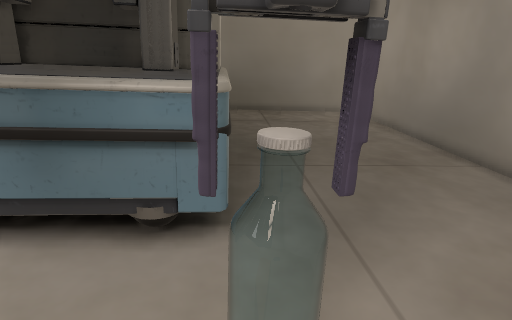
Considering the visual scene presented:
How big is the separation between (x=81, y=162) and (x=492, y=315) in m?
0.503

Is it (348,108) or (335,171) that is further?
(335,171)

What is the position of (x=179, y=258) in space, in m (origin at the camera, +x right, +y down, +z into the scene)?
(-0.098, 0.127, 0.415)

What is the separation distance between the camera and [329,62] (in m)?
1.620

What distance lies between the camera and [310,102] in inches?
65.80

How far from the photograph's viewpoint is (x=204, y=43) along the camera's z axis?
17.8 cm

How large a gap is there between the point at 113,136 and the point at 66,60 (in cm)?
38.8

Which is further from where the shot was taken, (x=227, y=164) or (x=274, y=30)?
(x=274, y=30)

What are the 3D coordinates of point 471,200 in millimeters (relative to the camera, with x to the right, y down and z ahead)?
(421, 79, 632)

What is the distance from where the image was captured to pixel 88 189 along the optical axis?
0.424 meters

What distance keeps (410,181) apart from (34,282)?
700 mm

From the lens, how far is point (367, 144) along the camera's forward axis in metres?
1.037

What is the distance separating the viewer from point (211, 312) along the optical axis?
0.329 meters

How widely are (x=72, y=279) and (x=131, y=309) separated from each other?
0.093 meters

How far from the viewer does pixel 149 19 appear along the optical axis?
1.829 ft

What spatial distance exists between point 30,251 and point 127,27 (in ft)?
1.512

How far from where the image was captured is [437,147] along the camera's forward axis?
3.389 ft

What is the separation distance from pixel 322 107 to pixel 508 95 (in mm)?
952

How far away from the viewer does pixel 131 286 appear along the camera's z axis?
0.362 m

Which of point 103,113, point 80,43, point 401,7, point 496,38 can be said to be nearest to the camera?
point 103,113

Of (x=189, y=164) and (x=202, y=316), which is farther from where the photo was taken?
(x=189, y=164)

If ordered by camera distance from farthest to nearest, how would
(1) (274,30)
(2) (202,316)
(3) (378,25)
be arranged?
(1) (274,30), (2) (202,316), (3) (378,25)

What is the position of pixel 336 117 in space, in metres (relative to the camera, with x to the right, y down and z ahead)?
(0.379, -0.200, 1.522)
